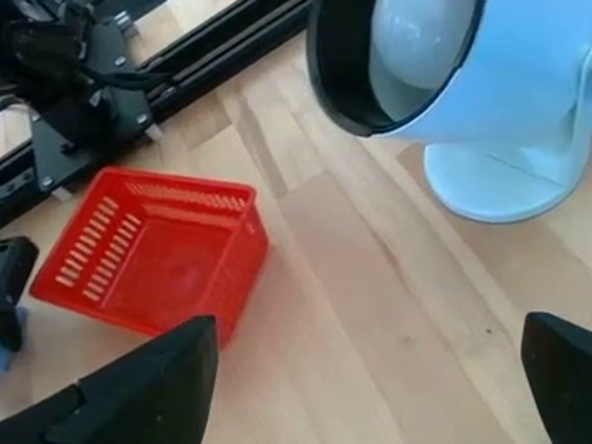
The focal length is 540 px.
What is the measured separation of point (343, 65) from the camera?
28.6cm

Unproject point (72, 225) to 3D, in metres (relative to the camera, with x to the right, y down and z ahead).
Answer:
(-0.165, 0.003, 0.409)

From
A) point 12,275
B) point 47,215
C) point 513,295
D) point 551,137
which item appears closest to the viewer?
point 551,137

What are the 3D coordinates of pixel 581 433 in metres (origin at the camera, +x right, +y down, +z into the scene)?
(0.046, 0.034, 0.082)

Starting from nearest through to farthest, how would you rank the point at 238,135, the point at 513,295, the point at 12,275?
the point at 513,295 → the point at 12,275 → the point at 238,135

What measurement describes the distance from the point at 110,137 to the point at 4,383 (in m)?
0.230

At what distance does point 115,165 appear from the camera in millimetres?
524

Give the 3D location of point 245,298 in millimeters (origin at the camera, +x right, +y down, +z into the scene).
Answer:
(-35, 54, 382)

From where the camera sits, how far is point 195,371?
0.303 ft

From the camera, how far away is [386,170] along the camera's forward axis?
39.7cm

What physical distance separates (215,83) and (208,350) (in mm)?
456

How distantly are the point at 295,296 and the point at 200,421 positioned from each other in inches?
10.91

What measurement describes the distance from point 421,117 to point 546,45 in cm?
6.5

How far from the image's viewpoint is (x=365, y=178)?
0.400m

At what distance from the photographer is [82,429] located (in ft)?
0.204

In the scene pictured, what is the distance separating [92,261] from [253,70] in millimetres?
230

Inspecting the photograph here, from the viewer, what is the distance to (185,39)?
1.824 feet

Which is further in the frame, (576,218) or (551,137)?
(576,218)

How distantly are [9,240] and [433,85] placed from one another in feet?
1.019

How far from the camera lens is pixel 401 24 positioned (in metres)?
0.251

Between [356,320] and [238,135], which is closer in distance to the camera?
[356,320]

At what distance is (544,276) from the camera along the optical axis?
310 millimetres

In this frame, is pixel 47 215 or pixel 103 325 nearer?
pixel 103 325
